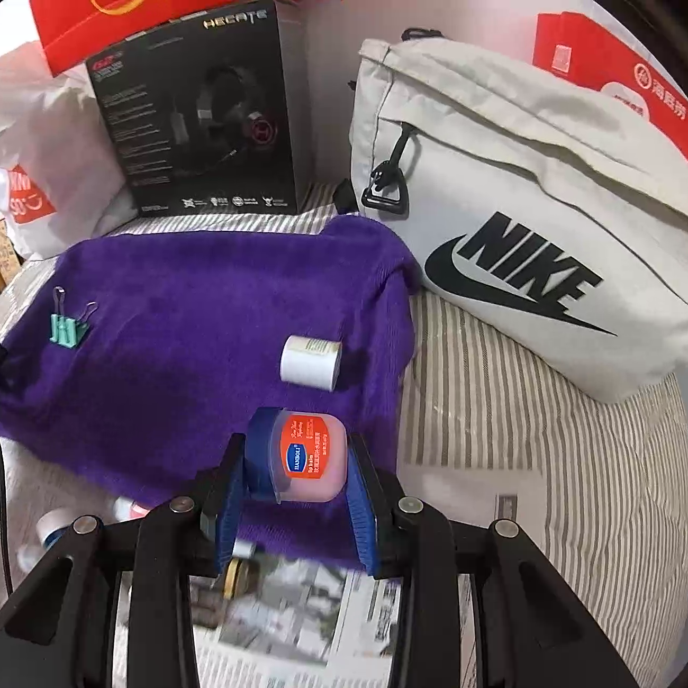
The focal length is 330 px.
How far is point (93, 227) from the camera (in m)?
0.33
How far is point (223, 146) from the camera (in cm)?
26.6
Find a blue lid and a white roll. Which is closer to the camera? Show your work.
Blue lid: pixel (263, 453), depth ~ 10.5 cm
White roll: pixel (310, 361), depth ~ 18.6 cm
Compare the depths: 10.5 < 18.6
Answer: blue lid
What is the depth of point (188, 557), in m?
0.06
